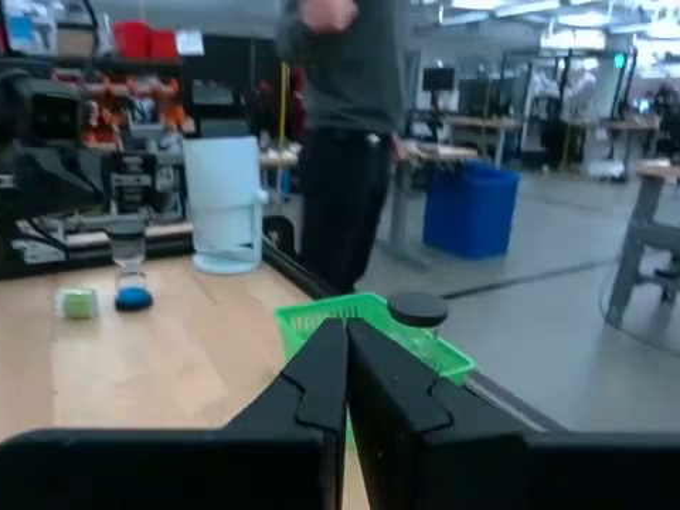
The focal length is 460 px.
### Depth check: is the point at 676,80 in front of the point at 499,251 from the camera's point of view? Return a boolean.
False

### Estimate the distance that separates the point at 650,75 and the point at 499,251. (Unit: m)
Approximately 3.17m.

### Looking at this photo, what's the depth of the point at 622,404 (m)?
Approximately 1.74m.

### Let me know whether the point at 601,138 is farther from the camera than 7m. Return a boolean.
False

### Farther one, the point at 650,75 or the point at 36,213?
The point at 650,75.

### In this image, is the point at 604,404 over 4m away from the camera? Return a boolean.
False

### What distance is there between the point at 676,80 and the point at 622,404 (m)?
Approximately 4.42m.

